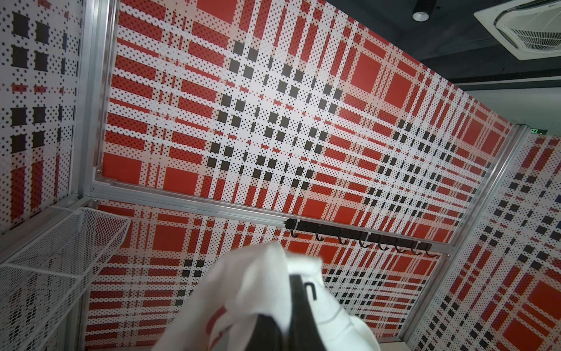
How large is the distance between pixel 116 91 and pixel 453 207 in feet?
3.540

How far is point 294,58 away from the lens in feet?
1.448

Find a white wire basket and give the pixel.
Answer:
(60,243)

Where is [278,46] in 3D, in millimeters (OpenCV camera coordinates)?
(-10, -259, 425)

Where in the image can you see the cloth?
[260,288]

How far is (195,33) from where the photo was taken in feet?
1.252

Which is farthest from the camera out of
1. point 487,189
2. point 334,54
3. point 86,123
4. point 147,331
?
point 487,189

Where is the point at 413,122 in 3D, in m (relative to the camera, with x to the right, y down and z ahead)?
(0.387, -0.142, 0.580)

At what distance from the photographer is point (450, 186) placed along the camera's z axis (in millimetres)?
711

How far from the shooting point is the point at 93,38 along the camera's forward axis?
1.083ft

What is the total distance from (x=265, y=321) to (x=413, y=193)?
29.66 inches

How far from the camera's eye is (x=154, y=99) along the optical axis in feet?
1.303

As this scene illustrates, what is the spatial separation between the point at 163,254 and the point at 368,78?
2.227 ft

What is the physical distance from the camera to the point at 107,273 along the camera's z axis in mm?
483

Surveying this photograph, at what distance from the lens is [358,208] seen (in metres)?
0.629

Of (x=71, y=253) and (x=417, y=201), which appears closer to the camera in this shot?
(x=71, y=253)

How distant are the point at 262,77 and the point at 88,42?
0.982ft

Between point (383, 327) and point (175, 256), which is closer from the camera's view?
point (175, 256)

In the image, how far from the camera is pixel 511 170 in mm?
712
